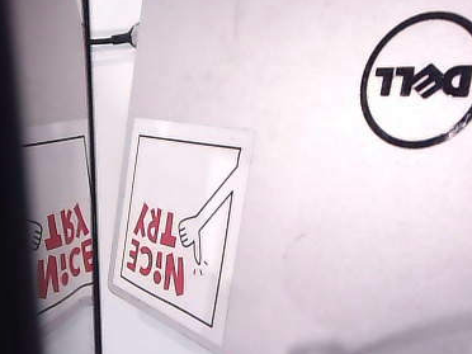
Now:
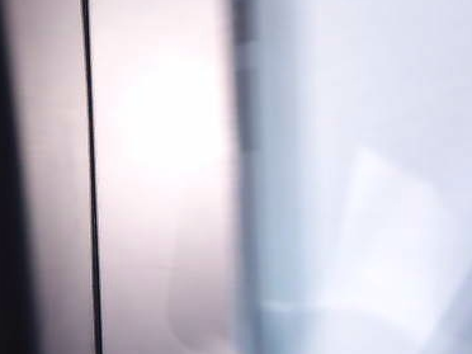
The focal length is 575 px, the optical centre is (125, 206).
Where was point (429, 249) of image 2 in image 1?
out of view
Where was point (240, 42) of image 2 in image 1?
out of view
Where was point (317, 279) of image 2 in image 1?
out of view
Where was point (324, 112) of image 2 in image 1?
out of view
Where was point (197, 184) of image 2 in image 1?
out of view
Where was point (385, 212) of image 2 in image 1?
out of view
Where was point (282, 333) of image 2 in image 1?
out of view
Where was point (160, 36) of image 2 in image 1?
out of view
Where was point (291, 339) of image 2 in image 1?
out of view
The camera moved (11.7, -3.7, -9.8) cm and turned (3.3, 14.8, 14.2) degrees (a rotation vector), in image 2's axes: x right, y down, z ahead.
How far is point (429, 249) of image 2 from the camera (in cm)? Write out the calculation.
In image 1: out of view, so can't triangulate
Estimated depth ≈ 16.0 cm
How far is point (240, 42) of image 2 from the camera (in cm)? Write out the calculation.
In image 1: out of view, so can't triangulate
Estimated depth ≈ 18.2 cm
